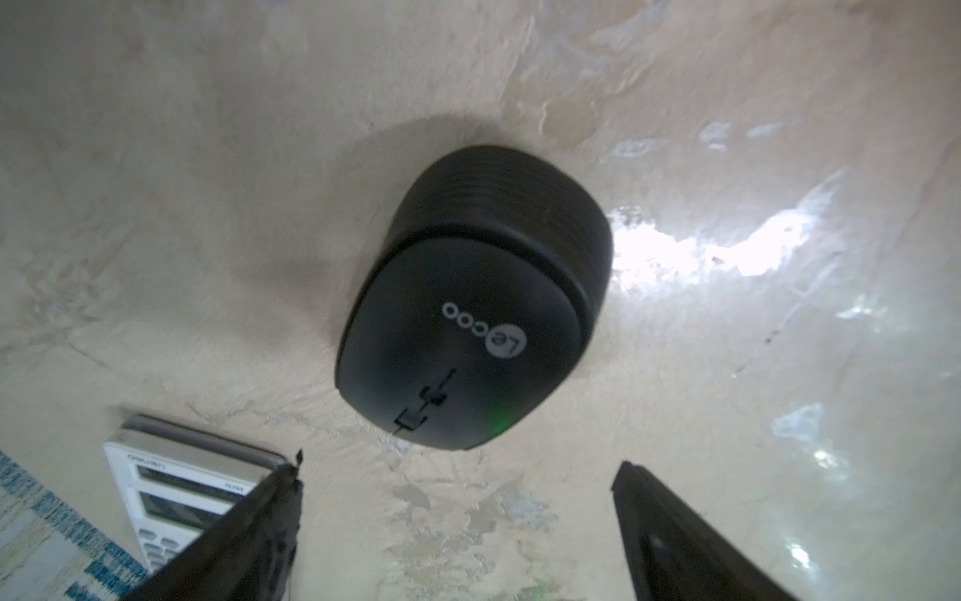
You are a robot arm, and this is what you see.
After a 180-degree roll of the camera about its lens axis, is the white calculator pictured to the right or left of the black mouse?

right

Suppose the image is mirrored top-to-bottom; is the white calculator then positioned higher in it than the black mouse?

yes

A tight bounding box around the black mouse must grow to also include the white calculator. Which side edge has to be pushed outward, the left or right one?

left

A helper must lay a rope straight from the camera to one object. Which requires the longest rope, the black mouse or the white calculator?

the white calculator

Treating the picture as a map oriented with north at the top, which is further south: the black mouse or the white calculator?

the white calculator

